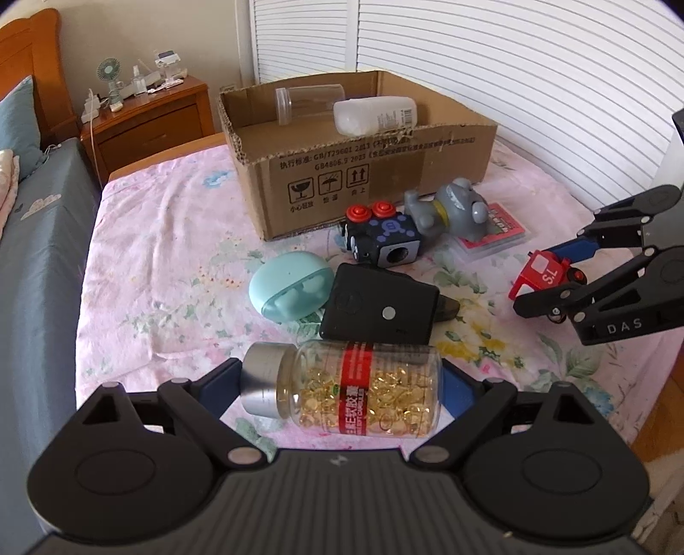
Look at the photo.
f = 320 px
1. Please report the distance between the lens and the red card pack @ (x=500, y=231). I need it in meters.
Approximately 0.257 meters.
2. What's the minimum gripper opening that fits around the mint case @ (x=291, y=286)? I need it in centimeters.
Approximately 5.7 centimeters.
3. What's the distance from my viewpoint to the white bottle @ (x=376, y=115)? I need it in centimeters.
Approximately 31.6 centimeters.
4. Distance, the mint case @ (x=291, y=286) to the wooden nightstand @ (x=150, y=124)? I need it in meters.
Approximately 1.010 meters.
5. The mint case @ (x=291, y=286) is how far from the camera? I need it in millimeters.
Approximately 203 millimeters.
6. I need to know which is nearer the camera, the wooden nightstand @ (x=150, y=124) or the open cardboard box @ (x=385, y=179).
The open cardboard box.
